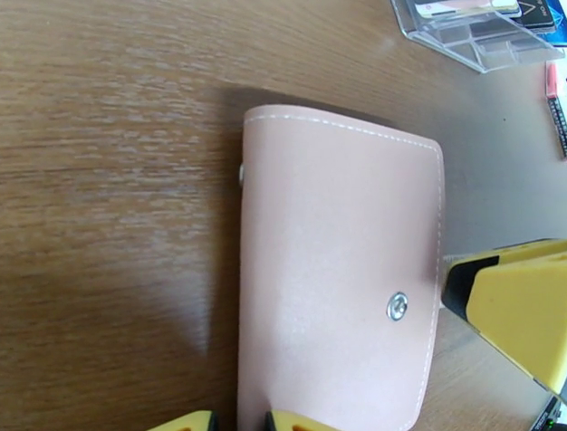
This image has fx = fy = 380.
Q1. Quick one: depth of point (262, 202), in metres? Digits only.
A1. 0.087

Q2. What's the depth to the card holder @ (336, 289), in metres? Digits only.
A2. 0.095

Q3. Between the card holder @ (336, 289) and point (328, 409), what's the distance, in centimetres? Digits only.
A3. 3.4

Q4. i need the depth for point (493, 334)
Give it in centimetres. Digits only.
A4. 9.1

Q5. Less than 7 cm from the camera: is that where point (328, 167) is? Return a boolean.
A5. False

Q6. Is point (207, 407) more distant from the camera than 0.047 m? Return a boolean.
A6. True

